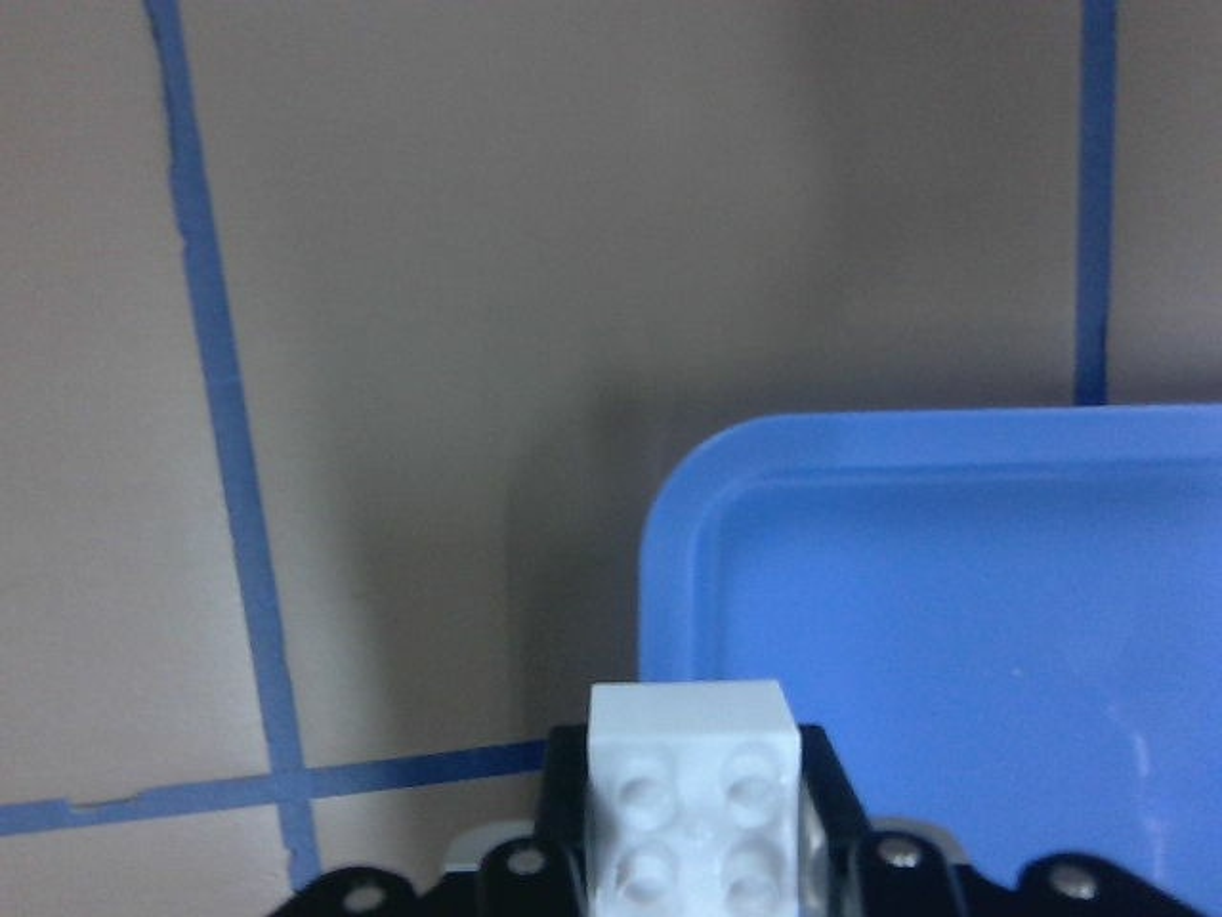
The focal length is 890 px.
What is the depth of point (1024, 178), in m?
0.24
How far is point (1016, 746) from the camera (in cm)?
26.8
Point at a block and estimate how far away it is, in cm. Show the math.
Location: (694, 759)
Opposite edges: (589, 799), (799, 799)
Apparent span = 799 - 589 = 210 px
Physical span ~ 3.1 cm
Depth = focal length * physical span / apparent span = 890 * 3.1 / 210 = 13.1 cm
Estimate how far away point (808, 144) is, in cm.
23.2
